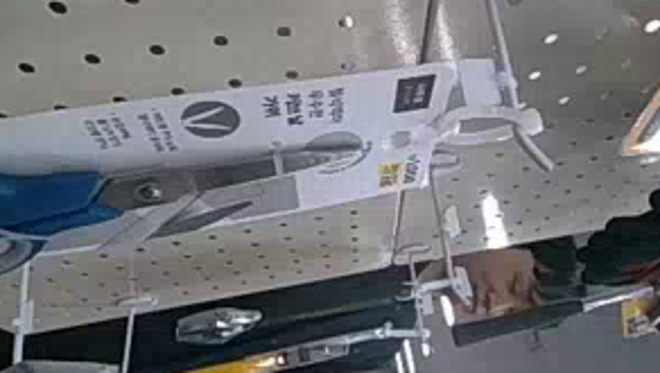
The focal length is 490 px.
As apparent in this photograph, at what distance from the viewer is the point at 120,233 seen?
18.8cm

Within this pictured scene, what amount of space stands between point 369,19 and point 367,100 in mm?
93

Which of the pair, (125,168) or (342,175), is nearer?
(125,168)

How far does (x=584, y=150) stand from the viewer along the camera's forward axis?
1.218ft

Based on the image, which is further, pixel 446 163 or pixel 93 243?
pixel 446 163

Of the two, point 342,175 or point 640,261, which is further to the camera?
point 640,261

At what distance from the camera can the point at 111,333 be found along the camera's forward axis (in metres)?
0.57

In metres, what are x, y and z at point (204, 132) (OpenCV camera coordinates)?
(-0.038, -0.017, 0.150)

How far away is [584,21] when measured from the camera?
248mm

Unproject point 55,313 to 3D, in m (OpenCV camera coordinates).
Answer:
(-0.269, 0.124, 0.493)

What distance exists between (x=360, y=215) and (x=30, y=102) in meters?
0.25

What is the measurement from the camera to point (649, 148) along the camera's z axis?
19.2cm

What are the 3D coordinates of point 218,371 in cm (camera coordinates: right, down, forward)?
(-10.2, 17.1, 45.9)

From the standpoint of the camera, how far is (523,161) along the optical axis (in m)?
0.37

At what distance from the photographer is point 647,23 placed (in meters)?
0.26

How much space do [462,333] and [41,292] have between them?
1.303 ft

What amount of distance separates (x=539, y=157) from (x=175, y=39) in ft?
0.53

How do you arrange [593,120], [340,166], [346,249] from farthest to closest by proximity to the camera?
[346,249] > [593,120] > [340,166]

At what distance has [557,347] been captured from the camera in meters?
2.97

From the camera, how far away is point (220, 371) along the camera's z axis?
459mm

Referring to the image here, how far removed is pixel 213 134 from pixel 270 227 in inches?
10.00

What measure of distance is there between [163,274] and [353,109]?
353 millimetres

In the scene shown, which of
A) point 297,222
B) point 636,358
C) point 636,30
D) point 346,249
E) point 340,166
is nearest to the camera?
point 340,166
